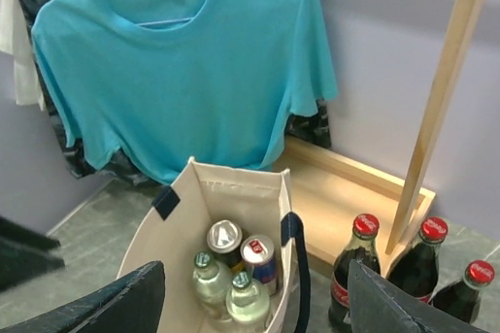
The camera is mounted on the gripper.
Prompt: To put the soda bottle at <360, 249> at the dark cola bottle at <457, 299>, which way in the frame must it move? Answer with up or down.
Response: Down.

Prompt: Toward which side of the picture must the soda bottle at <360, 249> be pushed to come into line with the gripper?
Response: Left.

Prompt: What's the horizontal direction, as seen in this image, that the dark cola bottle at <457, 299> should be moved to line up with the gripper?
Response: Left.

